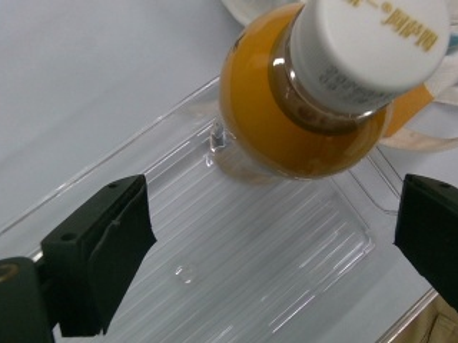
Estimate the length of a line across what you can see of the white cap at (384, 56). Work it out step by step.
Actual size ≈ 3.1 cm
Opposite edges: (291, 56), (442, 56)
Apparent size = 442 − 291 = 151 px
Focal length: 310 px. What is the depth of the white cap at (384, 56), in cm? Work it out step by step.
Depth = focal length × actual size / apparent size = 310 × 3.1 / 151 = 6.4 cm
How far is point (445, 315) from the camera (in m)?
0.24
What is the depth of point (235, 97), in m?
0.10
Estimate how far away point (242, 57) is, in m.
0.09
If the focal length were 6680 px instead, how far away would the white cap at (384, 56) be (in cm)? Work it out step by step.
Depth = focal length × actual size / apparent size = 6680 × 3.1 / 151 = 137.1 cm
